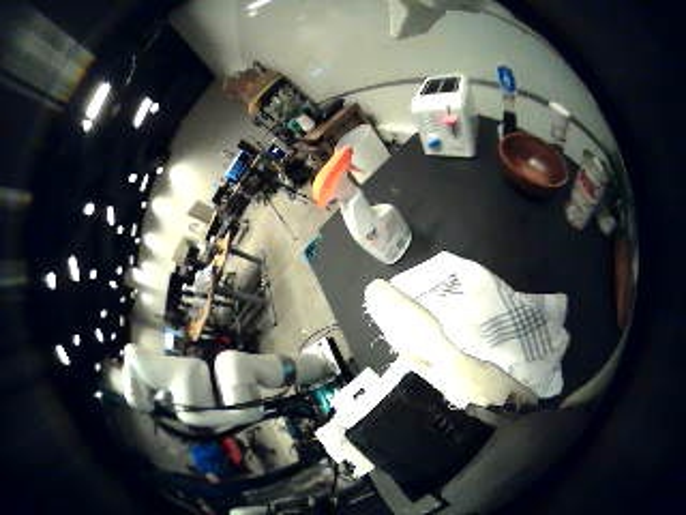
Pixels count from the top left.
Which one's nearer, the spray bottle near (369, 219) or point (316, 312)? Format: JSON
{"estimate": "spray bottle near (369, 219)"}

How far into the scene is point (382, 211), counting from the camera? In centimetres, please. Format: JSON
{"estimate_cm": 30.3}

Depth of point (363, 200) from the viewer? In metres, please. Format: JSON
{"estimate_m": 0.253}

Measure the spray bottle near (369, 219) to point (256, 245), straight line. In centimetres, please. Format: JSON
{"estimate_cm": 318.8}

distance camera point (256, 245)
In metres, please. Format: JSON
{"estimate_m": 2.962}

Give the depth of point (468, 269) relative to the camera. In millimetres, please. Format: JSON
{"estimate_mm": 255}

